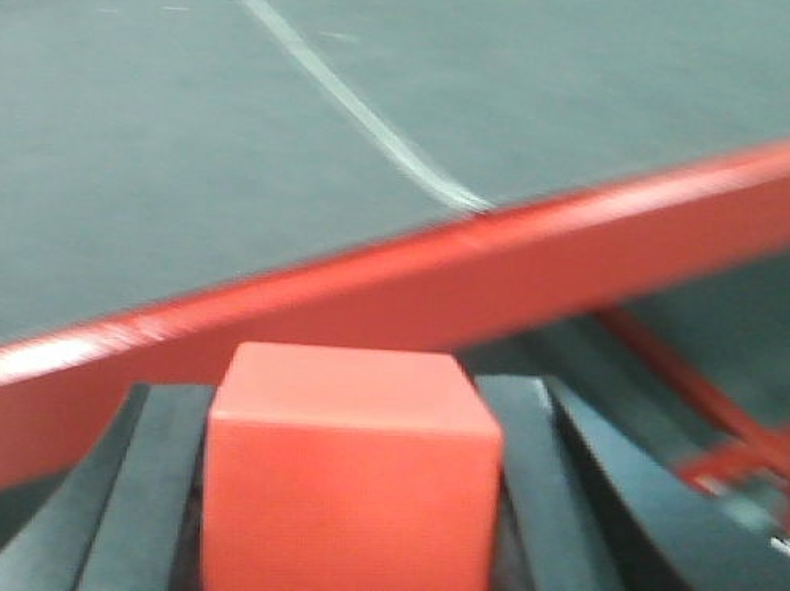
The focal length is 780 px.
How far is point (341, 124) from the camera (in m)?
0.770
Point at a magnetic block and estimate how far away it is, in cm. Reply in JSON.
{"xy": [349, 484], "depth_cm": 8.8}
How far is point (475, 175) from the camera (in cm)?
68.1
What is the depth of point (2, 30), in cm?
108.9
